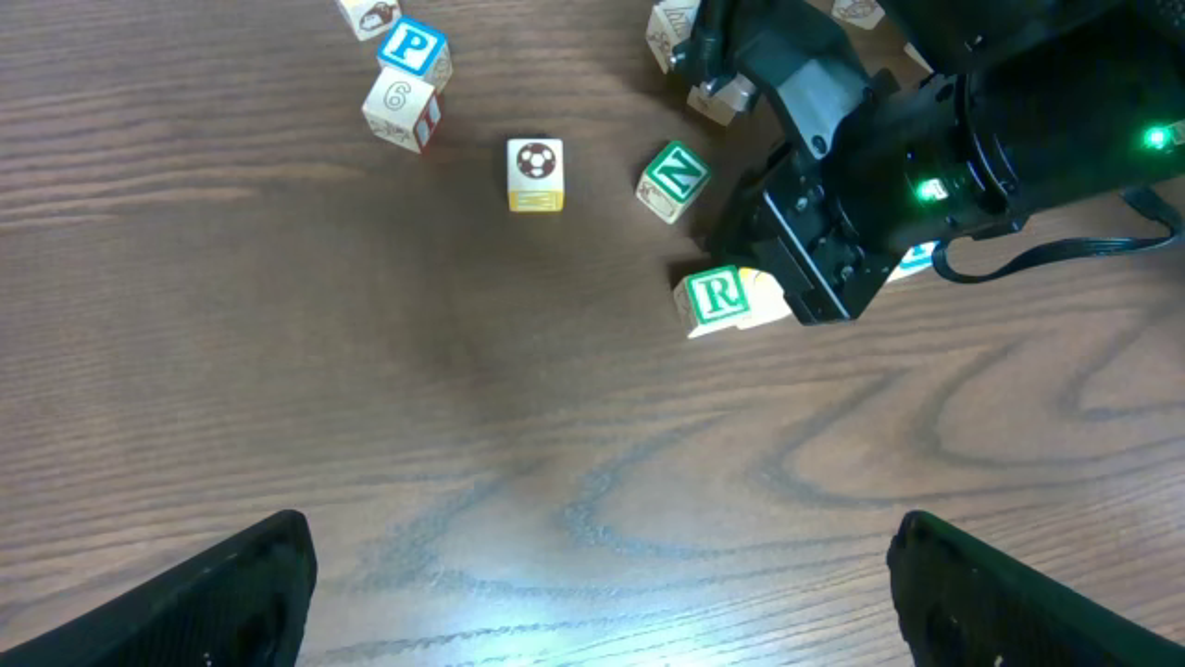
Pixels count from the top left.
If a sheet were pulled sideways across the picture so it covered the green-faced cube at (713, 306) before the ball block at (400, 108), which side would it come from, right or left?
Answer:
Right
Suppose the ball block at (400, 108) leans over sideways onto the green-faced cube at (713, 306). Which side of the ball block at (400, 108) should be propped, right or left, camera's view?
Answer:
Right
